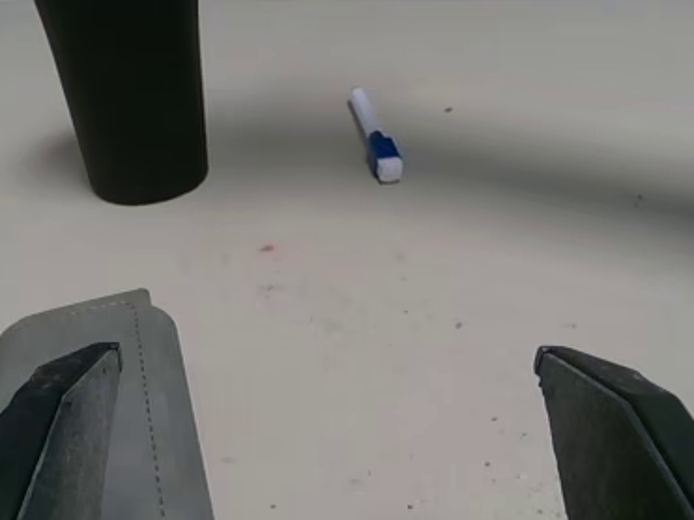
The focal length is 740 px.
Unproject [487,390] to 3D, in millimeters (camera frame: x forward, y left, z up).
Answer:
(233, -43, -40)

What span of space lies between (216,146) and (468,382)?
0.215 meters

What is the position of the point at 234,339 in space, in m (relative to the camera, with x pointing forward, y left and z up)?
(0.256, 0.040, -0.028)

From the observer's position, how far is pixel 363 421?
0.729 feet

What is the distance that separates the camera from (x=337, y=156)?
1.236 feet

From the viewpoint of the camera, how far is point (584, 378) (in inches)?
4.17

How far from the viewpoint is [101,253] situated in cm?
30.6

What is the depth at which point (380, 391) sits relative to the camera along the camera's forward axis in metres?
0.233

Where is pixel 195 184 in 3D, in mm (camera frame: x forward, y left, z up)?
(352, 73, 37)

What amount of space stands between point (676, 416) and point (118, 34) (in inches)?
10.25

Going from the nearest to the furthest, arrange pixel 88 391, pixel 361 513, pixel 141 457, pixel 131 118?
pixel 88 391
pixel 141 457
pixel 361 513
pixel 131 118

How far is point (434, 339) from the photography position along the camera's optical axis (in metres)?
0.254

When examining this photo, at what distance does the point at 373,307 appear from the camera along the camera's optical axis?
270mm

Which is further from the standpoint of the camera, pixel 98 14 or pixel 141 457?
pixel 98 14

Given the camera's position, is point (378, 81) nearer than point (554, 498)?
No

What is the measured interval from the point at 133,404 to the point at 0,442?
10.8 centimetres

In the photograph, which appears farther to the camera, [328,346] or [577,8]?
[577,8]

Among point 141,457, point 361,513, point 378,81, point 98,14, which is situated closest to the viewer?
point 141,457

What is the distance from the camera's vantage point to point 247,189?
351 mm

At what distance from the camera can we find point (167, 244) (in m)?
0.311

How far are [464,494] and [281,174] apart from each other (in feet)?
0.670

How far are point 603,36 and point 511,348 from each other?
0.341 meters

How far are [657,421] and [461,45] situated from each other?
0.454 metres
